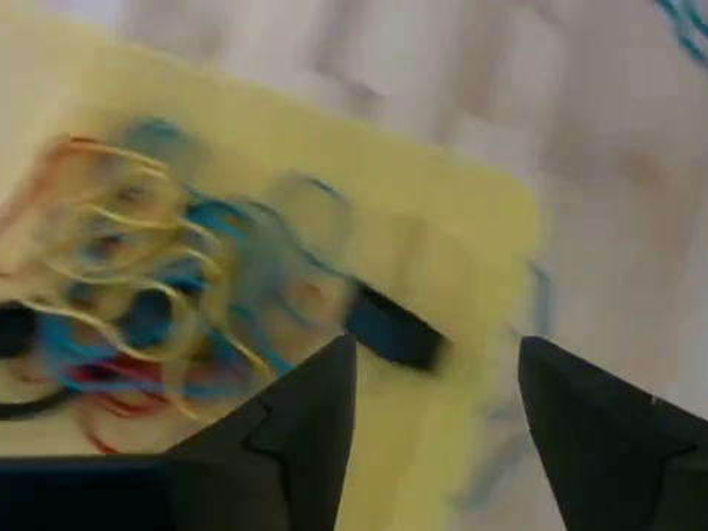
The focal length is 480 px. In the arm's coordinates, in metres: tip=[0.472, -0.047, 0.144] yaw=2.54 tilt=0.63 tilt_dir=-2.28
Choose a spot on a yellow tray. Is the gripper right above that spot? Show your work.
Yellow tray: at (29, 79)
Going straight down, the gripper lands at: (397, 383)
Error right in the picture ~ -0.194 m
Error up in the picture ~ 0.154 m
Picture right, in the arm's axes = (cos(yaw), sin(yaw)) = (cos(2.54), sin(2.54)) = (-0.824, 0.566)
Picture up, in the arm's axes = (-sin(yaw), cos(yaw)) = (-0.566, -0.824)
Move = error right * picture right + error up * picture up = -0.194 * (-0.824, 0.566) + 0.154 * (-0.566, -0.824) = (0.073, -0.237) m
New position = tip + move = (0.472, -0.047) + (0.073, -0.237) = (0.545, -0.284) m
Distance to move = sqrt(0.073**2 + (-0.237)**2) = 0.248 m
Lined up (within 0.02 m)? 0.248 >= 0.02, so no
